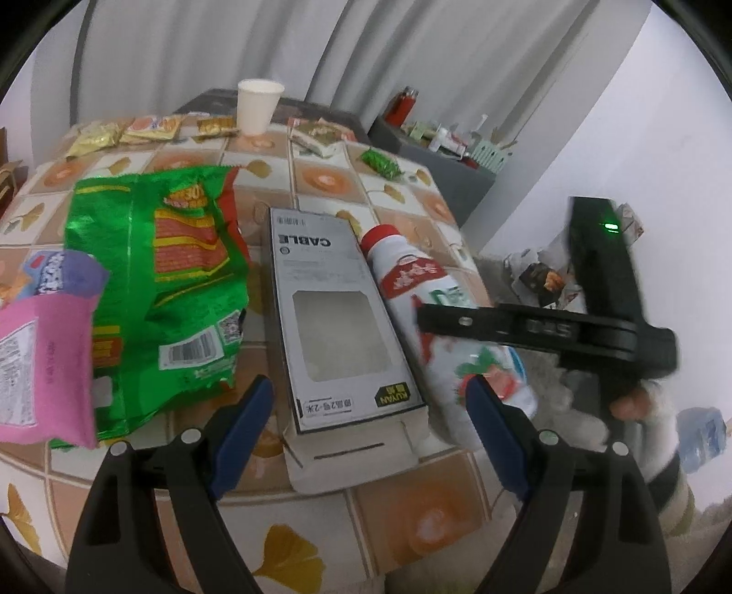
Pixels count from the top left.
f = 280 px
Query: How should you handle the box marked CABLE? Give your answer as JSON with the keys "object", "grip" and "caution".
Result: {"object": "cable box", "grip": "hold it gently by its two long sides", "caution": "avoid squeezing hard enough to crush the packaging"}
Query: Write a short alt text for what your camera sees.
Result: Gripper over a table of packaged goods
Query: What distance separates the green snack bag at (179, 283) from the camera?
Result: 16.6 centimetres
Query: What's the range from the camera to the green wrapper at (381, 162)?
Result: 39.1 centimetres
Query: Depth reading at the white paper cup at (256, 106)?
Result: 28.6 centimetres
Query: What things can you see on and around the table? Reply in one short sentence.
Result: I can see a cable box, a bottle with a red cap, green and pink packets, a white cup and some smaller packets on a tiled-pattern tablecloth.
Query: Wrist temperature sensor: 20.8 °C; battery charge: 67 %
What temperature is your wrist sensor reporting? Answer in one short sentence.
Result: My wrist sensor is reporting 20.8 °C.
